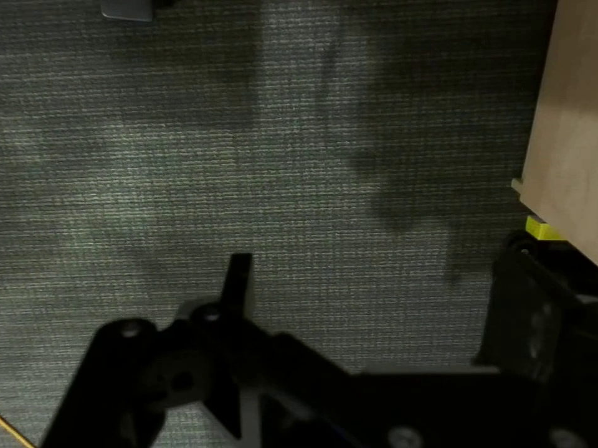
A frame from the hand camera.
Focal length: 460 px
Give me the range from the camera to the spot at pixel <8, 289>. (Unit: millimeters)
953 mm.

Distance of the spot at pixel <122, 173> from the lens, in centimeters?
84.9 cm.

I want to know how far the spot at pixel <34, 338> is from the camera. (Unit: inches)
39.5 in.

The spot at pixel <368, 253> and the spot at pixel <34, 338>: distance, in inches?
29.7 in.

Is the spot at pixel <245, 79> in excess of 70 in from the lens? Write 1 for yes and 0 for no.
0

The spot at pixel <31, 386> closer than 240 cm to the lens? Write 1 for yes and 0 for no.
1

